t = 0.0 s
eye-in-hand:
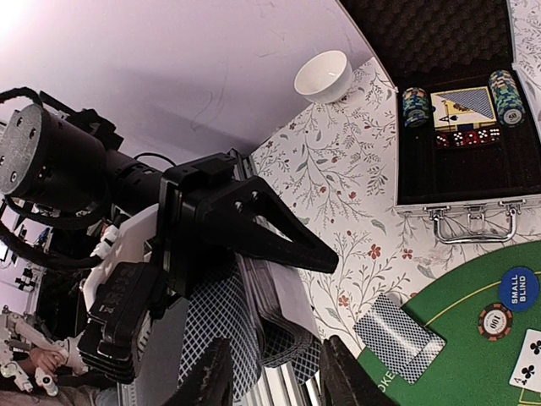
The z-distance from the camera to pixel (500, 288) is 23.4 cm.
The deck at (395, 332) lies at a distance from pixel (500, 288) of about 13.2 cm.
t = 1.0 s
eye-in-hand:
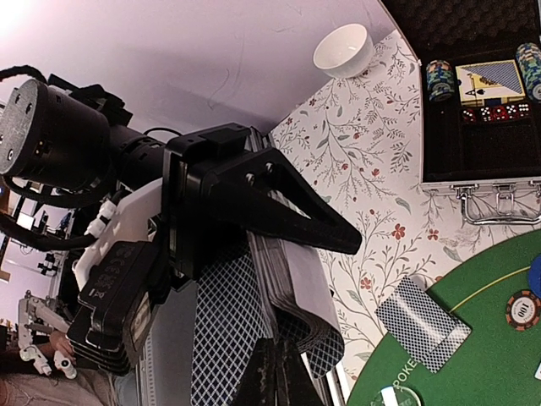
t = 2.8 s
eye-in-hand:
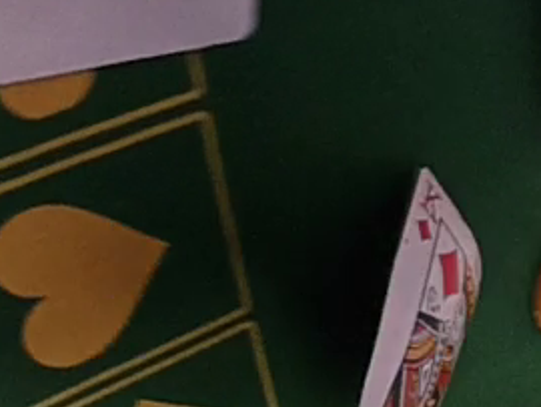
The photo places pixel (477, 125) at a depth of 15.0 cm.
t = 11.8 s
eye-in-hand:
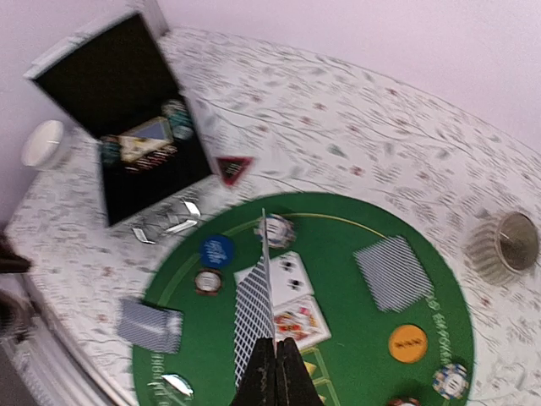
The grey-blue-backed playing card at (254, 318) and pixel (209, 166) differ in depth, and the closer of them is the grey-blue-backed playing card at (254, 318).
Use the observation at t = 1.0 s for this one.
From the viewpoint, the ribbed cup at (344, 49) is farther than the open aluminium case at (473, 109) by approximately 18.9 cm.
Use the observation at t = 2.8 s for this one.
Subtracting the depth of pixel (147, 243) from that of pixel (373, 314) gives 3.7 cm.
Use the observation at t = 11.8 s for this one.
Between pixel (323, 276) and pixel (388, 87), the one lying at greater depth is pixel (388, 87).
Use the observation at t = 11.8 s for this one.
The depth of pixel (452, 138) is 42.5 cm.
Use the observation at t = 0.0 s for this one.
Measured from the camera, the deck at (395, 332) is 29.1 cm away.
